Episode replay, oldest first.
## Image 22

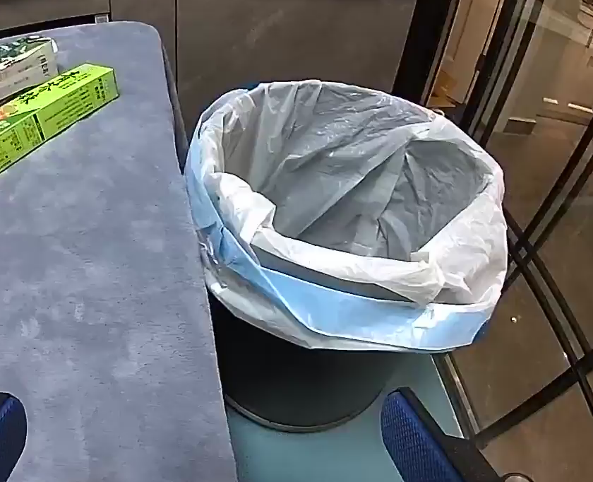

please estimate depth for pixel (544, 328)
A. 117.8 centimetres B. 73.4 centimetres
B.
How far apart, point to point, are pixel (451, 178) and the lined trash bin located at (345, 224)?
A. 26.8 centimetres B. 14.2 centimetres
B.
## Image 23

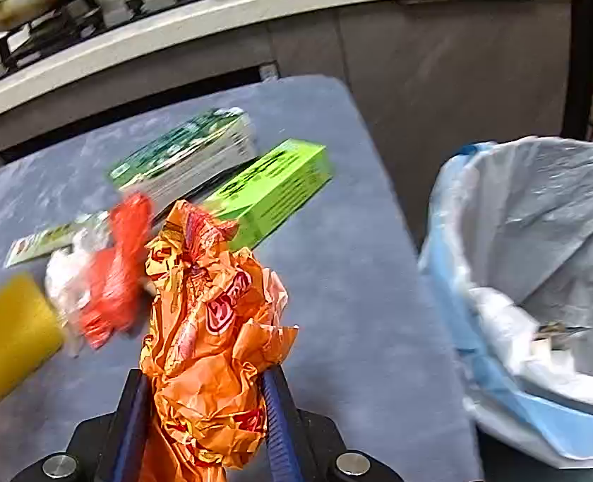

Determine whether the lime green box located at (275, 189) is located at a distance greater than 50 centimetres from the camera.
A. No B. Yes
A.
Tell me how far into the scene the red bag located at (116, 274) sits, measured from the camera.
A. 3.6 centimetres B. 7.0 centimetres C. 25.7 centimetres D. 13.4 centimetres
C.
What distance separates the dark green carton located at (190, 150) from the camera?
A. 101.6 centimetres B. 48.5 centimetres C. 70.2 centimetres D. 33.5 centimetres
D.
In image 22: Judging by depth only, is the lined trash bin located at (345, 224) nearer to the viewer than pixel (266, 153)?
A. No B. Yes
A.
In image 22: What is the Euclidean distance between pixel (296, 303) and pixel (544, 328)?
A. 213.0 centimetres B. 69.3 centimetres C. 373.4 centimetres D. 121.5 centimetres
B.
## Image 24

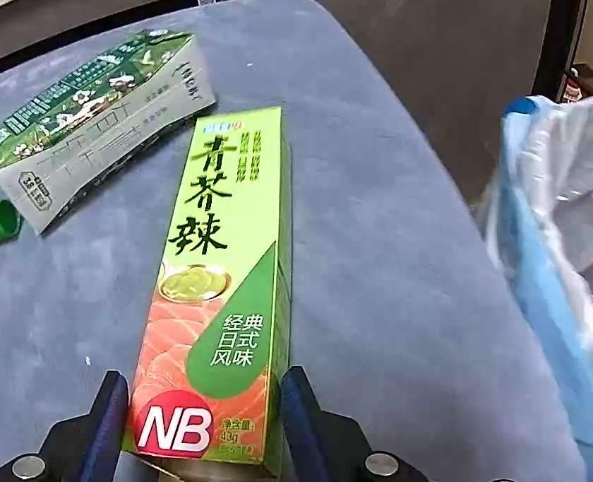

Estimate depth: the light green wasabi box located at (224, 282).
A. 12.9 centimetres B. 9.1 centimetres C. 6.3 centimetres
A.
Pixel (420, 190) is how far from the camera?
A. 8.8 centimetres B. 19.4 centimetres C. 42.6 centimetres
B.
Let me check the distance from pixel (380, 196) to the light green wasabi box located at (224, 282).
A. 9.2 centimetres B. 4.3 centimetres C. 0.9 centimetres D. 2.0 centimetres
A.
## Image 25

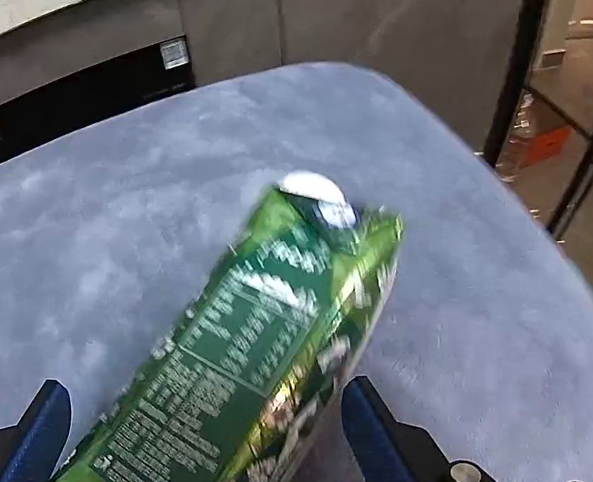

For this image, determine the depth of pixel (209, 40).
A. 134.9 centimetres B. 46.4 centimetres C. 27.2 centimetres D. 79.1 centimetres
B.
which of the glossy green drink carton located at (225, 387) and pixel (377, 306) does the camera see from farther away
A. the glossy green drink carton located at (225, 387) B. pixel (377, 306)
B.
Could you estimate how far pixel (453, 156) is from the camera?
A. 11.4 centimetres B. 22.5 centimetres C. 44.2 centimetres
B.
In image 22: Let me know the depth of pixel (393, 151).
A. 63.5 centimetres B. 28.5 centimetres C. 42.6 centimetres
C.
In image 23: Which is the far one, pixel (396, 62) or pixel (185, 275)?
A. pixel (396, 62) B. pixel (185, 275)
A.
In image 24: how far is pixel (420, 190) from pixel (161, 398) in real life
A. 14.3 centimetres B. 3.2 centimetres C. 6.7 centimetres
A.
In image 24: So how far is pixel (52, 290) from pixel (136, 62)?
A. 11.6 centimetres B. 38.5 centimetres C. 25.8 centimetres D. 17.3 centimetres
A.
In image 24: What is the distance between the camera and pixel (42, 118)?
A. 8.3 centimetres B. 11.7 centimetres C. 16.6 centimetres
C.
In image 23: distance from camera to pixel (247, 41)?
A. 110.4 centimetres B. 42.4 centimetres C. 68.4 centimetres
C.
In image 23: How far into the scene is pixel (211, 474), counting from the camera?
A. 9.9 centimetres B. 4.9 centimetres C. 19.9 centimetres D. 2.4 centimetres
A.
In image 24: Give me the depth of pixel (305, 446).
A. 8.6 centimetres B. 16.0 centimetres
A.
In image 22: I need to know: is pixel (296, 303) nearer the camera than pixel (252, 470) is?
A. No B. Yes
B.
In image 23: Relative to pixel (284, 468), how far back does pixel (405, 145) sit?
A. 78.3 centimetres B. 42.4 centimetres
A.
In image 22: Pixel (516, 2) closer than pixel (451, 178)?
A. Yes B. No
B.
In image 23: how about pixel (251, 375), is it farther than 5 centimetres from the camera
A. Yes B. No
A.
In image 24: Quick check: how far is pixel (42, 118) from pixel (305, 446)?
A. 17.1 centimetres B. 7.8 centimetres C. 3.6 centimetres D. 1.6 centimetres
A.
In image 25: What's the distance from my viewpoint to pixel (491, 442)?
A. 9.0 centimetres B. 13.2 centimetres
B.
